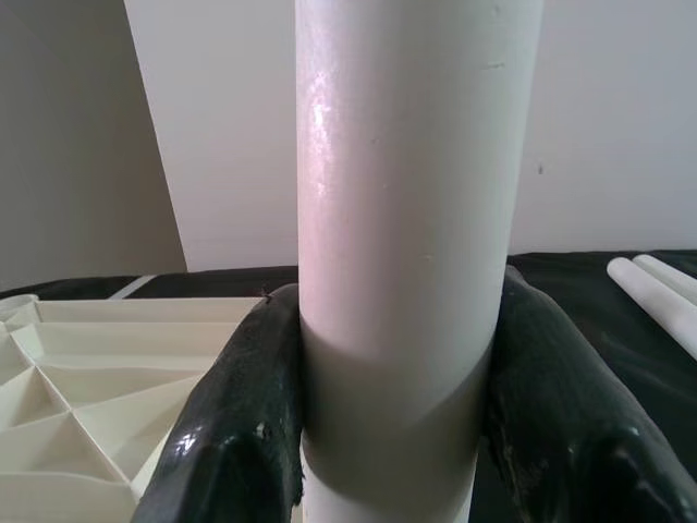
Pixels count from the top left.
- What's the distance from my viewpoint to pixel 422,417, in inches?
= 3
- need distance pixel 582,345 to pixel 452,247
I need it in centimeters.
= 2
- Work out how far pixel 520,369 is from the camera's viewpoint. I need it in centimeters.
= 6
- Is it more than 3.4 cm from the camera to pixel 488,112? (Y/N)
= Y
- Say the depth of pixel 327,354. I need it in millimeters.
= 69
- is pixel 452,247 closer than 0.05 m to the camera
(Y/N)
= N
